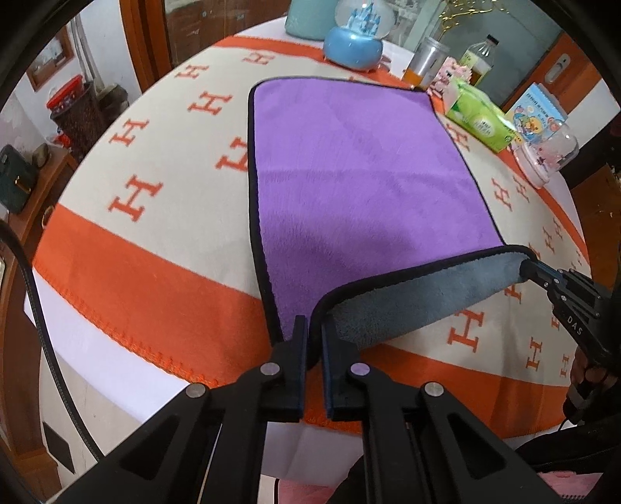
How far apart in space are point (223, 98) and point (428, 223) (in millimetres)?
281

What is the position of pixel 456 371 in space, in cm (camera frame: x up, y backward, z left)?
(-10.5, -18.0, -14.2)

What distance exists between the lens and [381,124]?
0.251 meters

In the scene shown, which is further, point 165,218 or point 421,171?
point 421,171

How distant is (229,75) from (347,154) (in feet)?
0.743

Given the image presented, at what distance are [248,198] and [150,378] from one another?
17.0cm

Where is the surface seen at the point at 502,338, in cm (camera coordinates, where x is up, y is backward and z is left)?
(-8.9, -19.9, -22.6)

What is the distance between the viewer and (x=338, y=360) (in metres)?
0.080

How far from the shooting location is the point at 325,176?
210 millimetres

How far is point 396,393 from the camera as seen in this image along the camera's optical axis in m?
0.061

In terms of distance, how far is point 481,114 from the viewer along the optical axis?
0.869 feet

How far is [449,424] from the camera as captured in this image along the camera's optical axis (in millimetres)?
45

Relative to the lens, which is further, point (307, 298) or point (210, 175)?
point (210, 175)

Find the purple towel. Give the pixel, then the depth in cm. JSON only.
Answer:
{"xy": [349, 175], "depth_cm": 21.5}

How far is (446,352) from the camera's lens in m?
0.184

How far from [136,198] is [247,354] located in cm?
17.6

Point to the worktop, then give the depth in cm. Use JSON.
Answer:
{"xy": [155, 252], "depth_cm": 16.7}

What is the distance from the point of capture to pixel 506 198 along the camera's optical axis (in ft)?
0.905
